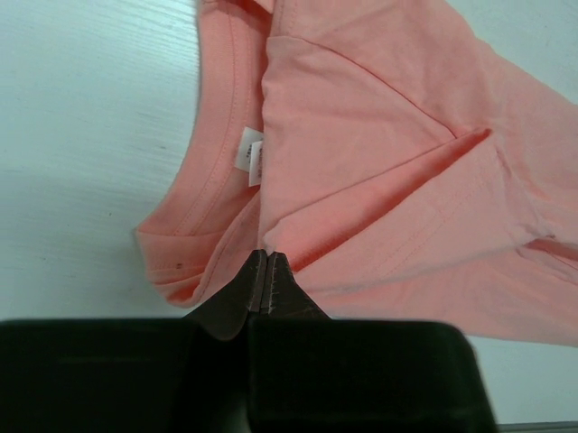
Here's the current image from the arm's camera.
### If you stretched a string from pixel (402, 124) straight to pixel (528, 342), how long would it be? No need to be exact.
Looks like 0.28 m.

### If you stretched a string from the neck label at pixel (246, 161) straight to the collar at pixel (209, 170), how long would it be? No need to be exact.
Looks like 0.02 m.

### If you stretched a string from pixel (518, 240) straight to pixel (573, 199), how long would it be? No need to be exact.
Looks like 0.07 m.

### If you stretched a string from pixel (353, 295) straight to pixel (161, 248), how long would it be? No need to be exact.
Looks like 0.14 m.

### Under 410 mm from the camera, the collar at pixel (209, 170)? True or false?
true

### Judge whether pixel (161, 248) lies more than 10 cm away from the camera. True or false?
true

